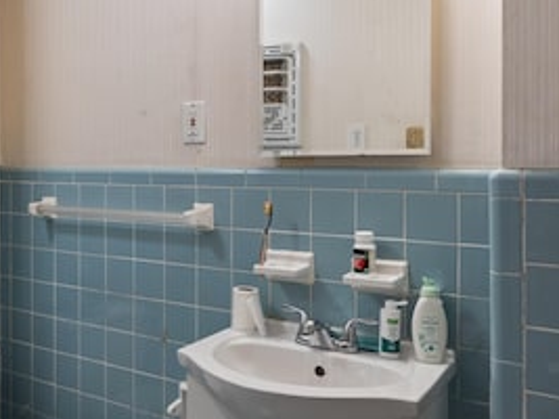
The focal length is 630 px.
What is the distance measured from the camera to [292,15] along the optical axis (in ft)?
5.20

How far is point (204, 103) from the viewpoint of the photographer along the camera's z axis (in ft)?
5.71

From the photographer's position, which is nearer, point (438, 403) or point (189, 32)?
point (438, 403)

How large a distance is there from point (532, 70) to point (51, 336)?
1622mm

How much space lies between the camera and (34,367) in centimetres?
208

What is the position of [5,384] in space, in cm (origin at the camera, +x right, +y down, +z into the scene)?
(-97, 62, 215)

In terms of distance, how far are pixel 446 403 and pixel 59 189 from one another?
1.26 meters

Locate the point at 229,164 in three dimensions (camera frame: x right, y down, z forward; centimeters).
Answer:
(-14, -12, 173)

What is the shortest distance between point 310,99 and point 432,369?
66cm

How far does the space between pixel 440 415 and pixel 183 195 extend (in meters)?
0.82

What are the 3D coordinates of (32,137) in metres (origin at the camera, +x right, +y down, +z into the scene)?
(-0.85, -0.25, 2.04)

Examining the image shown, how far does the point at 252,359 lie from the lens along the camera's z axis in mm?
1573

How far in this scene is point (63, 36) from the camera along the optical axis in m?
1.94

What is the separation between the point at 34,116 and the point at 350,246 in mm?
1154

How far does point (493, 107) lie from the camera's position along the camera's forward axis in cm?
144

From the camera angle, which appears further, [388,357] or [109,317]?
[109,317]

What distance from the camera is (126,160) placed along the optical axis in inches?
73.8

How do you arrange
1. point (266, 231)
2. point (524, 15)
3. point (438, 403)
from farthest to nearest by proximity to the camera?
point (266, 231) > point (438, 403) > point (524, 15)

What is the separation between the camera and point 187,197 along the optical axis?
177 cm

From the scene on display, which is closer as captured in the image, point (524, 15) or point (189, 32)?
point (524, 15)

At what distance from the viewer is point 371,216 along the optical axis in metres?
1.56

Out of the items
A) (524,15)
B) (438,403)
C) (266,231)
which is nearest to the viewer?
(524,15)

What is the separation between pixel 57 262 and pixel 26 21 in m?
0.83
